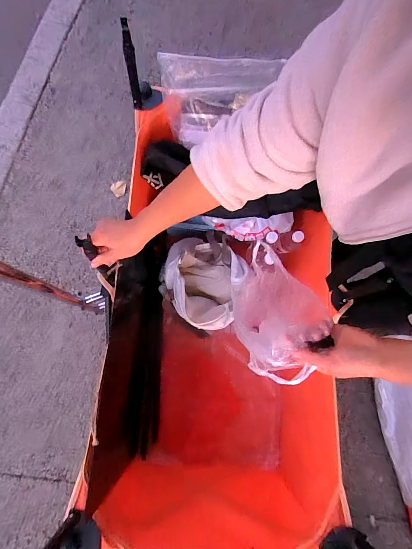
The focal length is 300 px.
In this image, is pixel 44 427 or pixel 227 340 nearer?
pixel 227 340

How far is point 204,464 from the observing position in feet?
2.844

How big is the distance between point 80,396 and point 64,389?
0.073 metres

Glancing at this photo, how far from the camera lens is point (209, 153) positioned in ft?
1.233

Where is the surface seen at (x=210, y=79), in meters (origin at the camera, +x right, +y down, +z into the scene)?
(0.011, -0.478, 0.735)

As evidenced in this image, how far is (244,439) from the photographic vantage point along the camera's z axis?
913 mm

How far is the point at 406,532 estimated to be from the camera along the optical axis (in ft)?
3.822

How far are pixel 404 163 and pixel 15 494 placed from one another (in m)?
1.491

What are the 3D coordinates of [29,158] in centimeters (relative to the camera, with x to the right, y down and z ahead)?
(-82.7, -54.3, 140.1)

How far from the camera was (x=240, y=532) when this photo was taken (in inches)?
25.48

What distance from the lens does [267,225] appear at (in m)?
0.870

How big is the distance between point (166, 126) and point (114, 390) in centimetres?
84.0

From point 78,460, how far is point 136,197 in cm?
97.3

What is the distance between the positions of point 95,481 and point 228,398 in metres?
0.445

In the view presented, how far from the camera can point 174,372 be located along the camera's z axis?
1094mm

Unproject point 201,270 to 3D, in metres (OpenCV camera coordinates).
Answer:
(-0.015, -0.013, 0.905)

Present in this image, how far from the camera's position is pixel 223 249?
90.1cm

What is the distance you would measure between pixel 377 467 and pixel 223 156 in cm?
146.7

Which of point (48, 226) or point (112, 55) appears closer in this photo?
point (48, 226)

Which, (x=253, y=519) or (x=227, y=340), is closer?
(x=253, y=519)

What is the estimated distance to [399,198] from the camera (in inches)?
9.83

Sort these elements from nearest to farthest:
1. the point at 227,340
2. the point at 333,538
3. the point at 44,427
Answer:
1. the point at 333,538
2. the point at 227,340
3. the point at 44,427

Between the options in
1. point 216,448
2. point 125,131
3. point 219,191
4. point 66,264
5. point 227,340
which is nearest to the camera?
point 219,191
